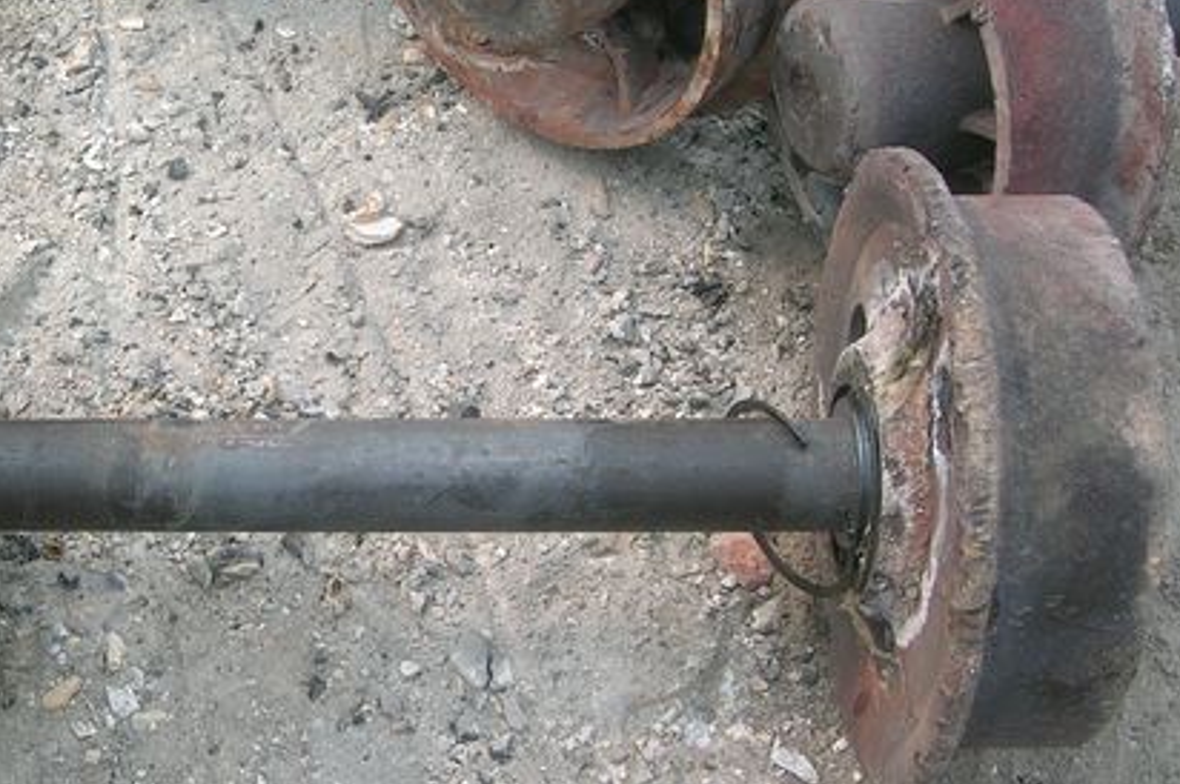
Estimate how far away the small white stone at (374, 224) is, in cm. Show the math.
Opposite edges: (345, 235), (386, 199)
Actual span ≈ 4.0 cm
Span in the image = sqrt((386 - 345)^2 + (235 - 199)^2) = 55 px
Focal length ≈ 1740 px
Depth = focal length * actual span / span in the image = 1740 * 4.0 / 55 = 126.5 cm
